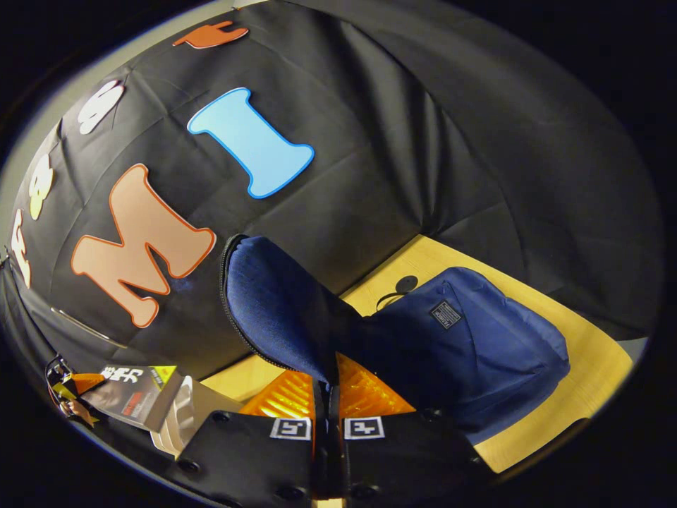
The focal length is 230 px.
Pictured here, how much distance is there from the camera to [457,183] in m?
0.601

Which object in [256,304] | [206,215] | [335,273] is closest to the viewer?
[256,304]

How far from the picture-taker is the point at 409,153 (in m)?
0.539

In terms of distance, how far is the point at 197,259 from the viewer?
44.4cm

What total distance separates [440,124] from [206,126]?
2.093ft

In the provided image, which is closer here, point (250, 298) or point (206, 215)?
point (250, 298)

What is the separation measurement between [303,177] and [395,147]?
0.270 m

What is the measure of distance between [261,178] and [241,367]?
0.657m

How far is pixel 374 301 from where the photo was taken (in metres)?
0.580

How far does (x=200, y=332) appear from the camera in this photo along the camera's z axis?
1.691ft

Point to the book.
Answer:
(134, 396)

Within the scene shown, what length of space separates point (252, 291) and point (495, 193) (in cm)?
79.0

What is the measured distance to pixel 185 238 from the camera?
420 mm

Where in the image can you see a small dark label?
(445, 315)

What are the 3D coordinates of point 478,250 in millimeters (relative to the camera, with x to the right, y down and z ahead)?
(435, -14, 600)

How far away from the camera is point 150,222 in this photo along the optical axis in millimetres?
373

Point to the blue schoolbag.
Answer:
(477, 353)

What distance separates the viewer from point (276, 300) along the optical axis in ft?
0.367

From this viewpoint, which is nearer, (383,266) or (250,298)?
(250,298)

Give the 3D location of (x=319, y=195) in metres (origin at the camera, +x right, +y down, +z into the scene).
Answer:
(-0.042, -0.155, 0.501)
